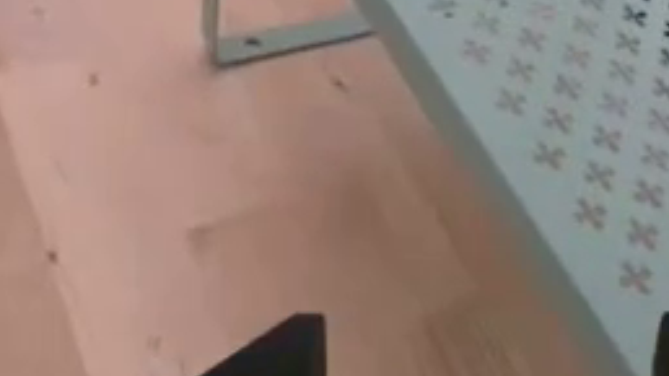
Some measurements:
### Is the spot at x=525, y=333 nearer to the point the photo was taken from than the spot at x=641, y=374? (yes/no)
No.

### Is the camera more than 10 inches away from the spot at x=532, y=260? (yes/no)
No.

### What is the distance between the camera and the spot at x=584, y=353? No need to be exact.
6 inches.

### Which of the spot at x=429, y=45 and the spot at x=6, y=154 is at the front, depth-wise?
The spot at x=429, y=45.

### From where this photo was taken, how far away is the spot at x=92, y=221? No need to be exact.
12 inches.

